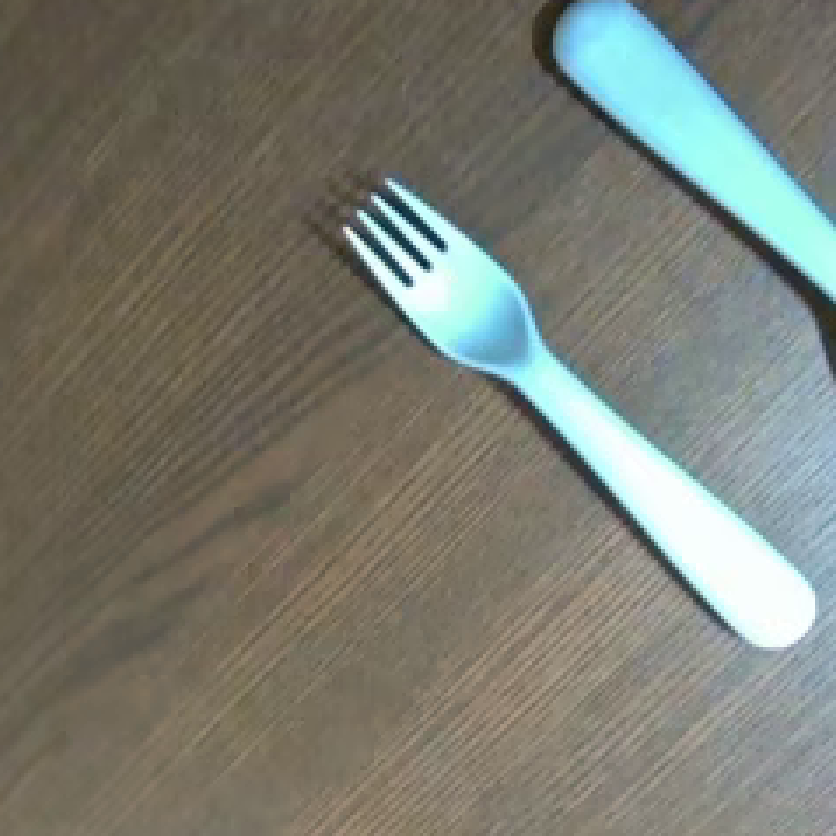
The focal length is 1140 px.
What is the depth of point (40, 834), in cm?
33.0
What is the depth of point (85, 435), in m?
0.31
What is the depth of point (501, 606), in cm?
30.8
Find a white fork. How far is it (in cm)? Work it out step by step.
Position in the image: (456, 295)
Edges: (364, 205), (797, 638)
Span in the image = sqrt((797 - 364)**2 + (638 - 205)**2) = 612 px
Real span ~ 16.0 cm
Distance from the camera = focal length * real span / span in the image = 1140 * 16.0 / 612 = 29.8 cm
